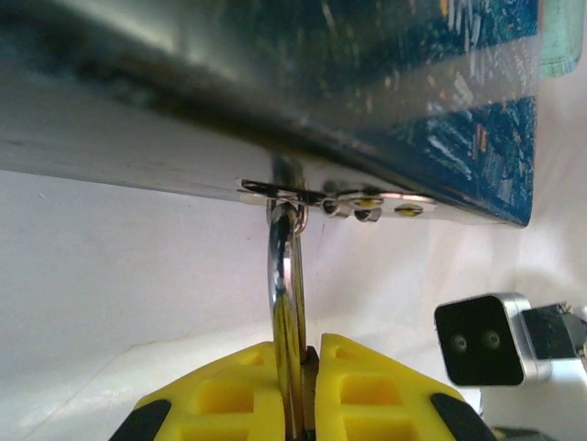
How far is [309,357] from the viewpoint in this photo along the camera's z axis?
77 millimetres

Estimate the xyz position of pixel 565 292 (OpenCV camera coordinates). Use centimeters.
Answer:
(40.3, 10.8, 52.9)

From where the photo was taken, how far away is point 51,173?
83 millimetres

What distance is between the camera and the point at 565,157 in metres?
0.551

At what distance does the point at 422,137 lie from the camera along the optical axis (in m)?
0.059

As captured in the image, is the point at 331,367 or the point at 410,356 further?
the point at 410,356

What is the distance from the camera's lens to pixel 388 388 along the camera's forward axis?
67 mm

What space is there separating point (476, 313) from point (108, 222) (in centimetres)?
16.6

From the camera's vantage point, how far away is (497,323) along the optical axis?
166 mm

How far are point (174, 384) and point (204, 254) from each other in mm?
62

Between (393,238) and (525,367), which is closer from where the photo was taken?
(525,367)

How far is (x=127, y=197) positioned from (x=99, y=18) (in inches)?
3.31

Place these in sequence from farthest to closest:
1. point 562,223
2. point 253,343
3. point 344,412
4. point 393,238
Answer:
1. point 562,223
2. point 393,238
3. point 253,343
4. point 344,412

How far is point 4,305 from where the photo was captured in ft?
0.270

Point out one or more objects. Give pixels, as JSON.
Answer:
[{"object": "hasp", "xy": [339, 200]}]

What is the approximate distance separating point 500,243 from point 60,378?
25.17 inches

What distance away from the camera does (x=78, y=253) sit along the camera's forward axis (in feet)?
0.308

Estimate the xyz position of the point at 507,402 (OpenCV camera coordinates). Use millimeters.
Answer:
(99, 85, 166)
